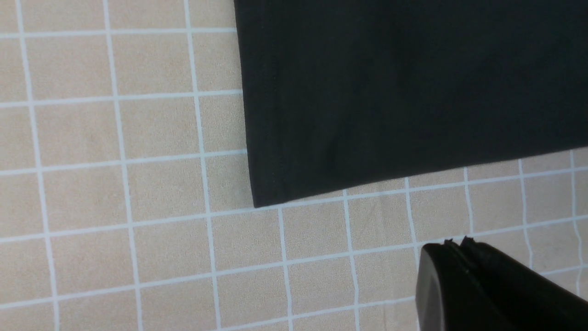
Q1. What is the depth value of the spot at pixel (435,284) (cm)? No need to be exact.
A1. 10 centimeters

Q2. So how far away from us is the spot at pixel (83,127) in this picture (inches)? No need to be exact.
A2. 10 inches

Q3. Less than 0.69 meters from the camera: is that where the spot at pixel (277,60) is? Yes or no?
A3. Yes

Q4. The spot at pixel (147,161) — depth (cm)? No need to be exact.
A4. 26 centimeters

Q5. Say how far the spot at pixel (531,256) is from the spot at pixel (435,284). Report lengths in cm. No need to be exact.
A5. 28 centimeters

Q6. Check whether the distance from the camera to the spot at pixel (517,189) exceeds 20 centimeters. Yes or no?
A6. Yes

